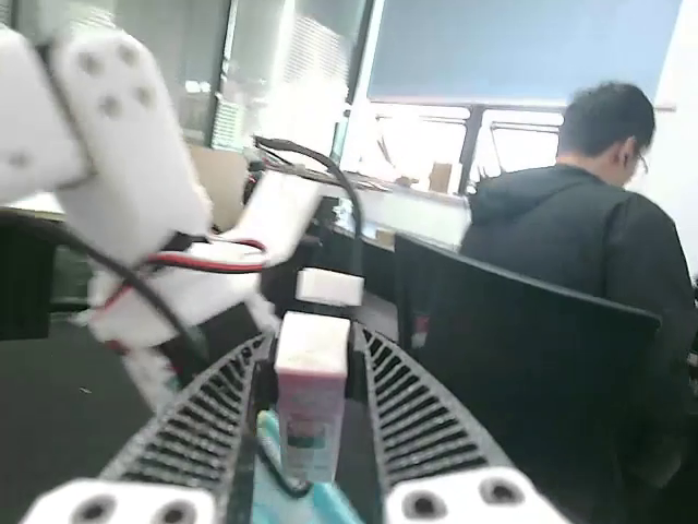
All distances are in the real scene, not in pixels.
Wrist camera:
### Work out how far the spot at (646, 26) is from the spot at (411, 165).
~149.0 centimeters

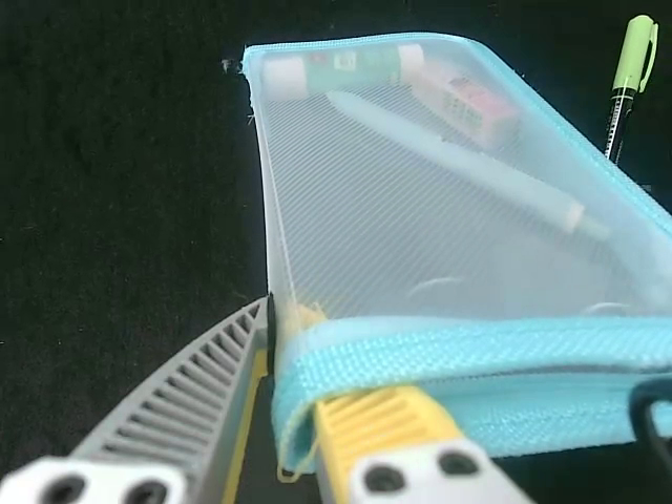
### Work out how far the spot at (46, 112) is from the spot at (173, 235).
~10.6 centimeters

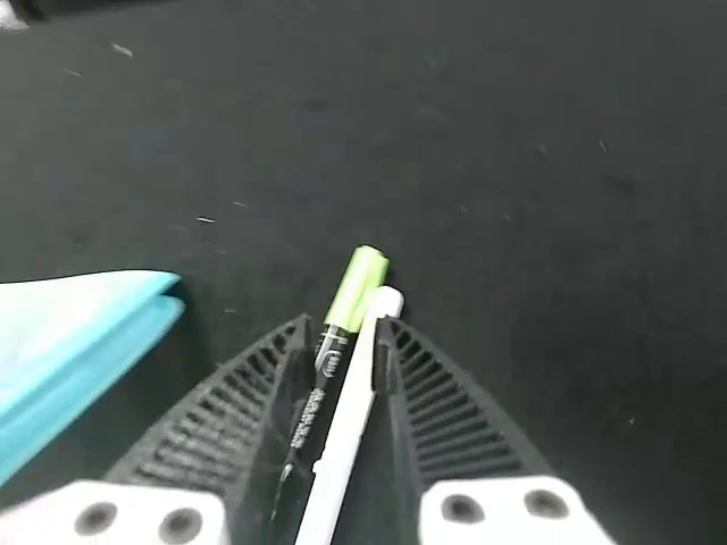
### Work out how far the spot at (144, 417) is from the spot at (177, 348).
~3.4 centimeters

